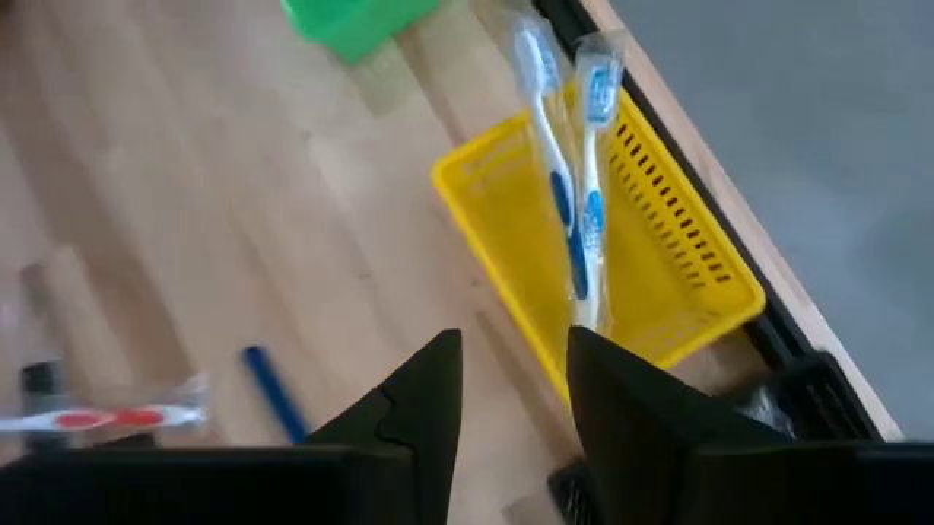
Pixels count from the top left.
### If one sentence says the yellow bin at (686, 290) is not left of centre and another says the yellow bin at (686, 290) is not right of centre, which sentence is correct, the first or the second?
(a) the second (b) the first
b

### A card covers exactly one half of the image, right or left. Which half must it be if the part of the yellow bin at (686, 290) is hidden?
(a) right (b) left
a

